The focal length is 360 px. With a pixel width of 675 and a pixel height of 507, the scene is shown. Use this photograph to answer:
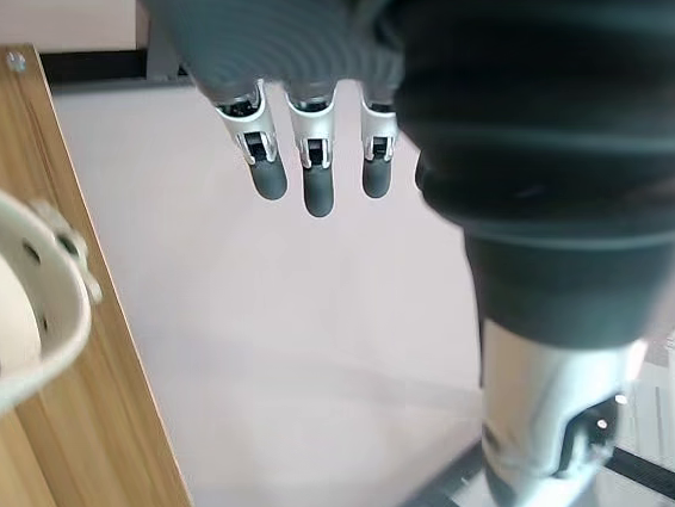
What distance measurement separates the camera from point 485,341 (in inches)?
2.71

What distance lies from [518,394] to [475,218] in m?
0.040

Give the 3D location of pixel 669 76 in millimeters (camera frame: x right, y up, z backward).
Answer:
(34, 18, -36)

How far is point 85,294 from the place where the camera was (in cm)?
13.1

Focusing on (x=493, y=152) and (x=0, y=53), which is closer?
(x=493, y=152)

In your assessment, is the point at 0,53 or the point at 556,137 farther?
the point at 0,53

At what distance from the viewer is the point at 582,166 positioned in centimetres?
4.3

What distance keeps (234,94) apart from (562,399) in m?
0.094

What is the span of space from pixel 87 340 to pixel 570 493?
255 mm

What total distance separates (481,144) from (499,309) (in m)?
0.029

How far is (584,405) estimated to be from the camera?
0.211 feet

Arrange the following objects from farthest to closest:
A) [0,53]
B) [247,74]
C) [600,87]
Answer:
1. [0,53]
2. [247,74]
3. [600,87]

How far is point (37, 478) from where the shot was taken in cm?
20.9

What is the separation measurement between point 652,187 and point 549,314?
22 millimetres

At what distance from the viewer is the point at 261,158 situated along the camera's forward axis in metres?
0.139

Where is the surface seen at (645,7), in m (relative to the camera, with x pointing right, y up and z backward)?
(0.029, 0.023, -0.033)

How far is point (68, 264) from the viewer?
0.403 feet

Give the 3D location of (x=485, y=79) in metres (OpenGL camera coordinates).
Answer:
(0.017, 0.020, -0.041)

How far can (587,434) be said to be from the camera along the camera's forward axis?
0.069m

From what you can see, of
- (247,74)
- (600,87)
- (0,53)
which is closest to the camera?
(600,87)

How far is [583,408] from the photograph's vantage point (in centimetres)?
6.5

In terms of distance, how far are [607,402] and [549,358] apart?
19 mm

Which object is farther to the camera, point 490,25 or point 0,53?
point 0,53
